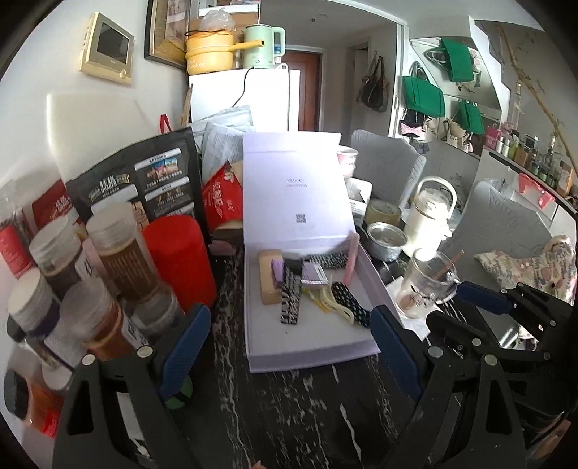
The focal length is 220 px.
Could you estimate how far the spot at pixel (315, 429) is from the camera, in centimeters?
20.6 centimeters

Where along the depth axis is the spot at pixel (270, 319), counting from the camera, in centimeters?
34.2 centimeters

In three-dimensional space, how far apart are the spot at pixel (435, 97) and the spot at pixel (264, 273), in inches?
81.5 inches

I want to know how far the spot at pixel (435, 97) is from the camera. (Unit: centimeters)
127.7 centimeters

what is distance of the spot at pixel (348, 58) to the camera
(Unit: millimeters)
2181 millimeters

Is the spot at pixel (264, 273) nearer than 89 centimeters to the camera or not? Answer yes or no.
yes

